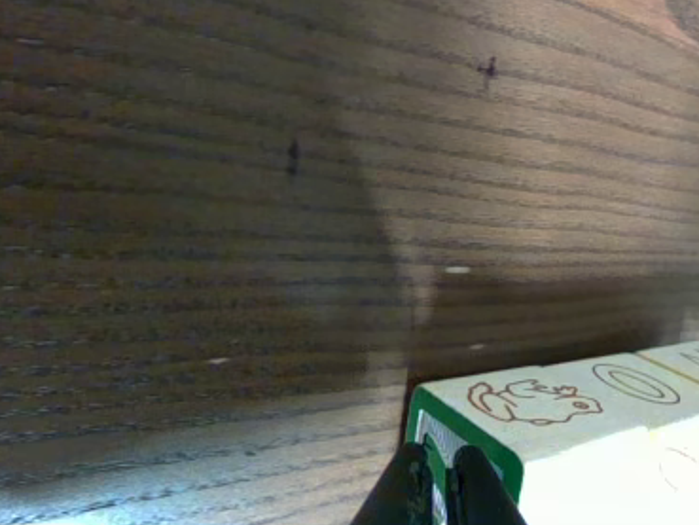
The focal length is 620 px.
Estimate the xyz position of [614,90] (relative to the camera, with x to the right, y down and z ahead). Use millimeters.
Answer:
(55, -36, 120)

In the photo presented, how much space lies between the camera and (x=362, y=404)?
11.0 cm

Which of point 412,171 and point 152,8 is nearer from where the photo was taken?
point 152,8

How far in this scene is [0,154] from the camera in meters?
0.075

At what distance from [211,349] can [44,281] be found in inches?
0.93

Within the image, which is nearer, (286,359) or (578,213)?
(286,359)

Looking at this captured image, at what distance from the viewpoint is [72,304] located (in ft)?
0.273

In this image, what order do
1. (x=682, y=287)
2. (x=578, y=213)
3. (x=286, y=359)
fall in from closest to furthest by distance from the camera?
(x=286, y=359), (x=578, y=213), (x=682, y=287)

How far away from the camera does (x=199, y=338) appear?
0.303ft

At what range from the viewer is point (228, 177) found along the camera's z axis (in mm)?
88

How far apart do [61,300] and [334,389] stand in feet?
0.145

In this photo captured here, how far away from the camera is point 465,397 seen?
4.19 inches

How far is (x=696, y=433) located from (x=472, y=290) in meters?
0.048

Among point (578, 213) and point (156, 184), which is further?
point (578, 213)

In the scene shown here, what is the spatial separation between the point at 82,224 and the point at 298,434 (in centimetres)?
4.8

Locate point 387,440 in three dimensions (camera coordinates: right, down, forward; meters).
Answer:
(0.007, 0.033, 0.116)

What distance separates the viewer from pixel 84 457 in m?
0.089

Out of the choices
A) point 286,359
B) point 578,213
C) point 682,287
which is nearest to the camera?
point 286,359

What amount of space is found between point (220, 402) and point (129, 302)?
21mm

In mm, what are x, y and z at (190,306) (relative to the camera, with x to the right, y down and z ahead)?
(-22, 6, 91)

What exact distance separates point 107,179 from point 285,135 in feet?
0.078

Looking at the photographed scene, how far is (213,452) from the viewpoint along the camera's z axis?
9.9 cm

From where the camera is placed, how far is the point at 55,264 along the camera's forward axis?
0.266ft
